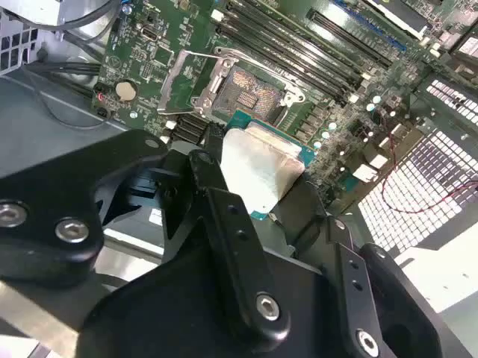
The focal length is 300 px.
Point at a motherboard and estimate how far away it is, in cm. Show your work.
Pixel: (329, 72)
Edge pixels: (92, 106), (411, 106)
Span in pixels = 411 − 92 = 319 px
Actual span ≈ 33.6 cm
Distance from the camera = focal length × actual span ÷ span in pixels = 300 × 33.6 ÷ 319 = 31.6 cm
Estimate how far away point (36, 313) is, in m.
0.05
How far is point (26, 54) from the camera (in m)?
0.28
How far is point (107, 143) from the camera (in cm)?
9.1
